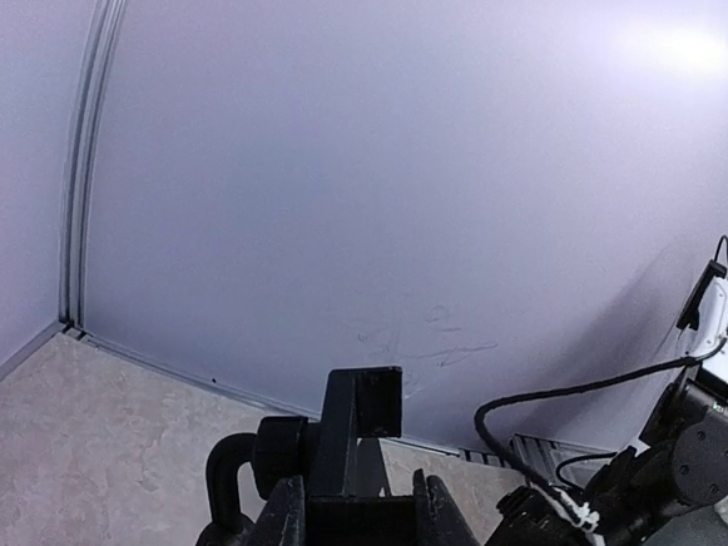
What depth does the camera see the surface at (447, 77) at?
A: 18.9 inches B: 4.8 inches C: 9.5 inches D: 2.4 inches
A
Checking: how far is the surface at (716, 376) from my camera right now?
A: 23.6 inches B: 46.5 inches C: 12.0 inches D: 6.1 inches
C
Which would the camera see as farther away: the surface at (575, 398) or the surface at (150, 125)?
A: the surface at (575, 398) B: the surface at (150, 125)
A
